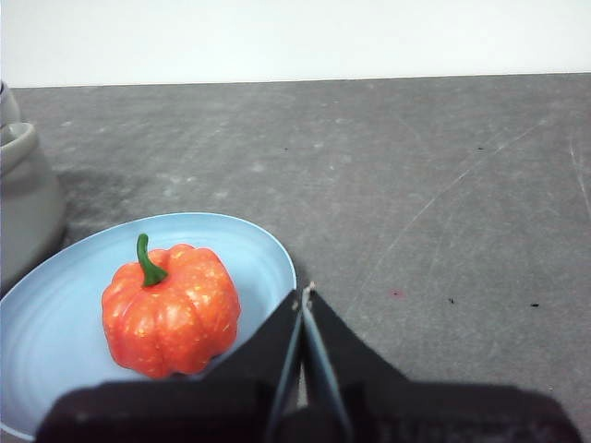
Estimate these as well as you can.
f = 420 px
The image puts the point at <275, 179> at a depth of 445 millimetres.
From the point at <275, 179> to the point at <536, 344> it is 284 millimetres.
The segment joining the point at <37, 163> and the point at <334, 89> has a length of 478 millimetres.
